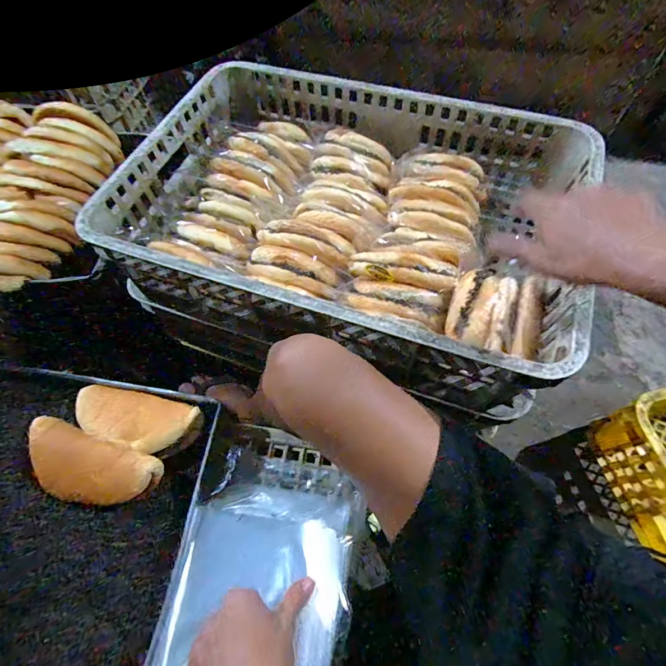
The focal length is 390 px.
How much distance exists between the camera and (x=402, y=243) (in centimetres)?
53.6

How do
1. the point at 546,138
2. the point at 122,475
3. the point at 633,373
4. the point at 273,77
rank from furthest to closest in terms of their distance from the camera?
the point at 633,373, the point at 273,77, the point at 546,138, the point at 122,475

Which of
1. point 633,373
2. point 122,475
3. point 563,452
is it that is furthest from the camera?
point 633,373

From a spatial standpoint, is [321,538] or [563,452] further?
[563,452]

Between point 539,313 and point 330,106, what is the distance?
1.590ft

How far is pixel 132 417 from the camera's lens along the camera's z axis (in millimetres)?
455

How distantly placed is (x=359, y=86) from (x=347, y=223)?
0.247 m

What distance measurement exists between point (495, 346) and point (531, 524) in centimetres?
18.8

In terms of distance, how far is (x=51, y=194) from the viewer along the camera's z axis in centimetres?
69.2

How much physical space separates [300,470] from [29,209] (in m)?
0.641

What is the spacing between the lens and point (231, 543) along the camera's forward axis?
425mm

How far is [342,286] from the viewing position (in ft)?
1.784

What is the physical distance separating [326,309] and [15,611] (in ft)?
1.523

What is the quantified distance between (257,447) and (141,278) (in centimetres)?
27.8

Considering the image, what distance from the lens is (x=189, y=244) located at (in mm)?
555

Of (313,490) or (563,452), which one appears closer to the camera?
(313,490)

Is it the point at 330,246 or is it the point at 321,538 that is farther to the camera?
the point at 330,246

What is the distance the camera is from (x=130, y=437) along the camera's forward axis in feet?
1.461

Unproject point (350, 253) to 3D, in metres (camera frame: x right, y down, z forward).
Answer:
(0.024, -0.114, 0.551)

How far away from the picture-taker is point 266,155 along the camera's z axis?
636mm

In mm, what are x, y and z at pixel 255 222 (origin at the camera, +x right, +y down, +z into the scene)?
(-120, -172, 601)

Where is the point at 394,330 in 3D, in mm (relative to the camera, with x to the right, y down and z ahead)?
(63, -3, 395)

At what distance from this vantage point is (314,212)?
0.568 meters
